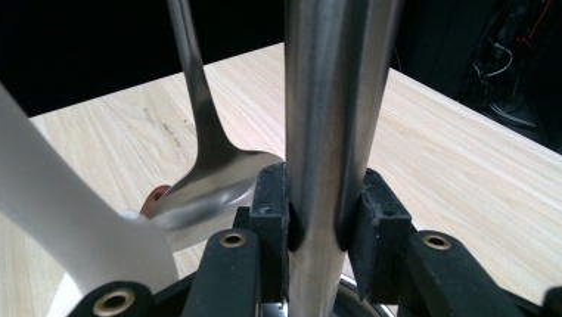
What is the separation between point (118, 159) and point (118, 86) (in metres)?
0.779

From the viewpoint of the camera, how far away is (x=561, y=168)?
0.333 m

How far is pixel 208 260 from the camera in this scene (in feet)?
0.198

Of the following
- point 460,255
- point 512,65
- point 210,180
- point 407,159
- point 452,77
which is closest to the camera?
point 460,255

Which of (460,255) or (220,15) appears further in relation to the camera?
(220,15)

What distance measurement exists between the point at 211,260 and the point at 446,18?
53.23 inches

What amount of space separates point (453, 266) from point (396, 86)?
0.434 m

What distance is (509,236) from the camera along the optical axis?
0.898 feet

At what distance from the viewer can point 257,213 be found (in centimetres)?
7.2

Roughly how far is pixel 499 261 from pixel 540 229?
6.1 cm

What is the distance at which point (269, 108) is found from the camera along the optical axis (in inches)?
16.36

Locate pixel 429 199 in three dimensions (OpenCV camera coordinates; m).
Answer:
(0.143, 0.040, 0.304)

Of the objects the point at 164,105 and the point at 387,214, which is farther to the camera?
the point at 164,105

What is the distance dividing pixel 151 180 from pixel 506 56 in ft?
5.284

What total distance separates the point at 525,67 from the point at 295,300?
183.8 cm

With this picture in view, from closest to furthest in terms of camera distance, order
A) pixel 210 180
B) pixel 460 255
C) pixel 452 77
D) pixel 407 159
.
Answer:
pixel 460 255
pixel 210 180
pixel 407 159
pixel 452 77

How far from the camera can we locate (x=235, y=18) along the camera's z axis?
110.1 centimetres

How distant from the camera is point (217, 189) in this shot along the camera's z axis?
12.1 centimetres

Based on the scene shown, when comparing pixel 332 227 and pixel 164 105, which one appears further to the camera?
pixel 164 105

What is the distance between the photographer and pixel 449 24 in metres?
1.153

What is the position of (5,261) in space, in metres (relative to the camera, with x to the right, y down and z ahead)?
(-0.224, 0.084, 0.260)

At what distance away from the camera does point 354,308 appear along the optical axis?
22.1 cm

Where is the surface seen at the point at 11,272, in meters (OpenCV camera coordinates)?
(-0.214, 0.090, 0.252)
